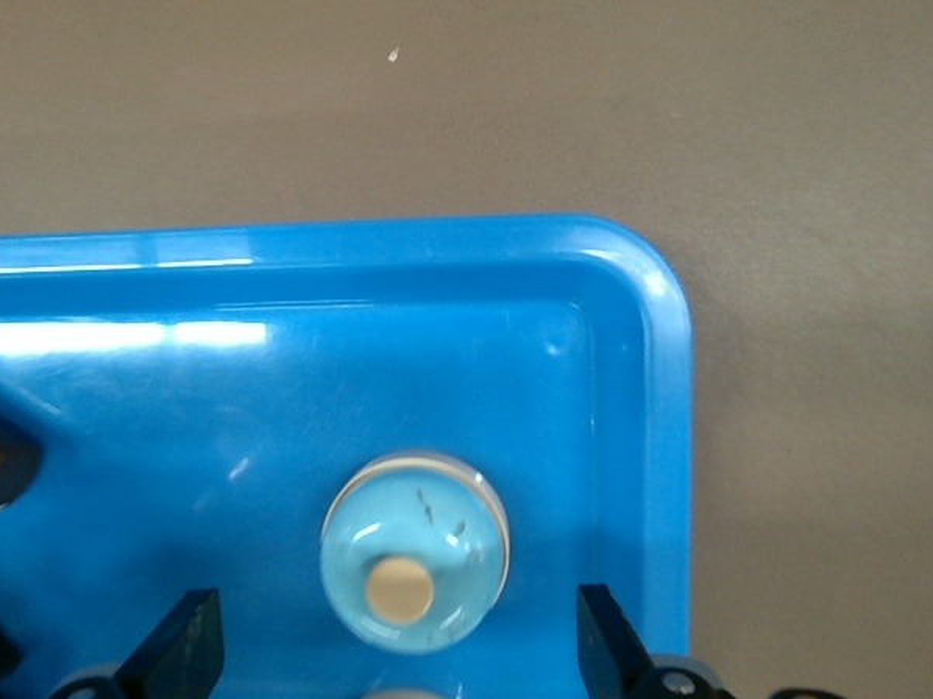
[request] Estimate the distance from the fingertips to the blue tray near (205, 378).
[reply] around 11.0 centimeters
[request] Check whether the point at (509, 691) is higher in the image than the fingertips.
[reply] no
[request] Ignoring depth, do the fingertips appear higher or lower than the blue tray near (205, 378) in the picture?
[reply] lower
